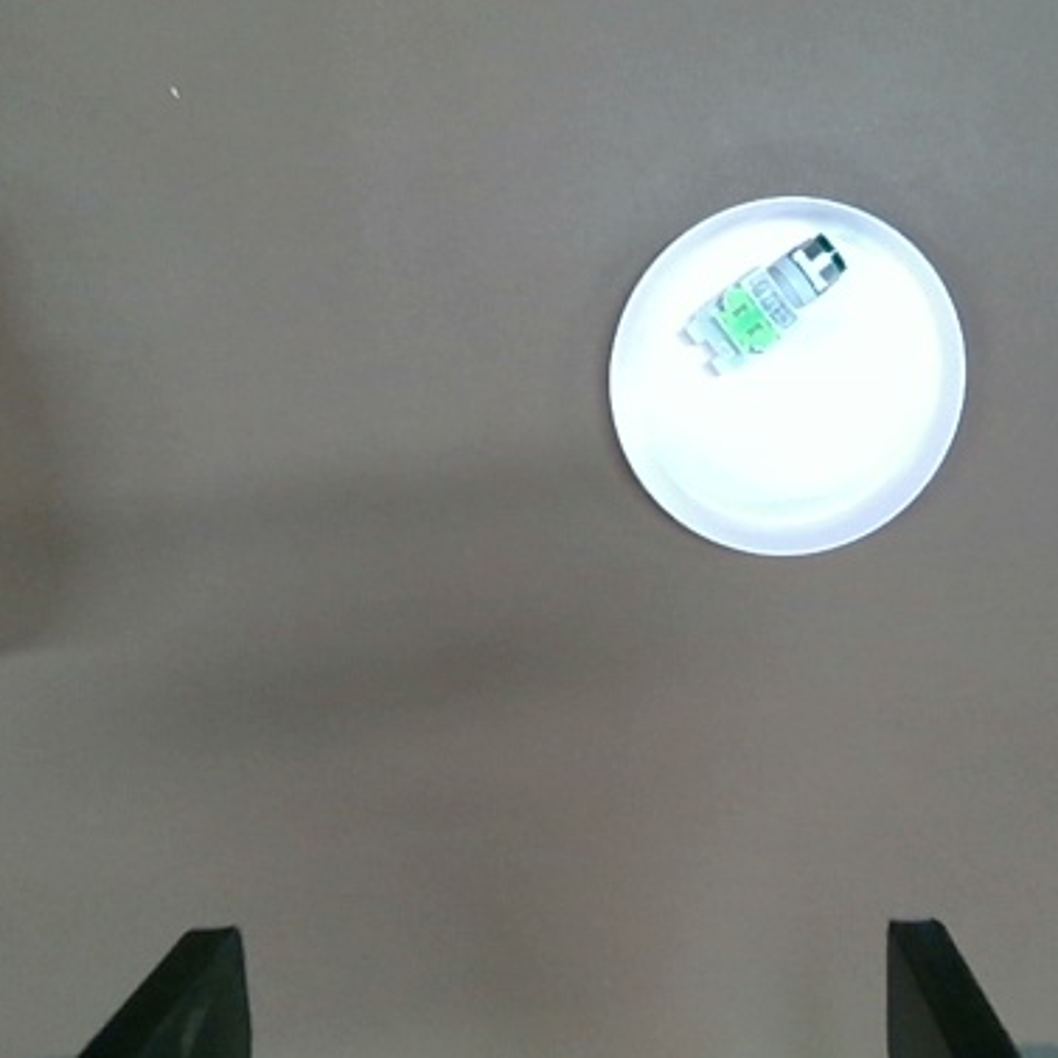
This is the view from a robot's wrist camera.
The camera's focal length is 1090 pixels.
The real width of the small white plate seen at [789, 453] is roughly 18.3 cm.
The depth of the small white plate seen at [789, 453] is 58.3 cm.
